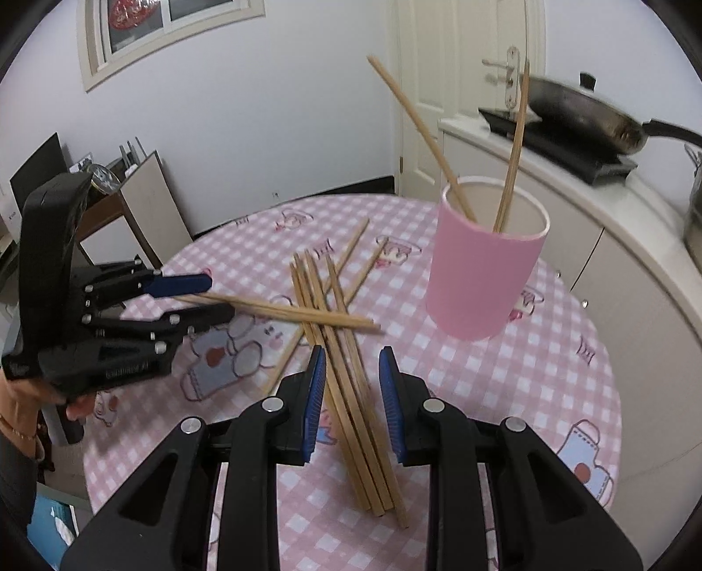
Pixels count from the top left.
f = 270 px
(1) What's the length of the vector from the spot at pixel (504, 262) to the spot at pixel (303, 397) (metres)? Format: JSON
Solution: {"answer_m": 0.135}
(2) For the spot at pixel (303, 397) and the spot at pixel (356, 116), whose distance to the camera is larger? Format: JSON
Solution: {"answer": "spot at pixel (356, 116)"}
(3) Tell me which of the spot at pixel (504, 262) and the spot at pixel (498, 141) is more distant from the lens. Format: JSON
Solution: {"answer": "spot at pixel (498, 141)"}
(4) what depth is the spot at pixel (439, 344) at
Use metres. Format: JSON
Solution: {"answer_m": 0.212}
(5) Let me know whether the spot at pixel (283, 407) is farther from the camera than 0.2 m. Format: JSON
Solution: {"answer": false}
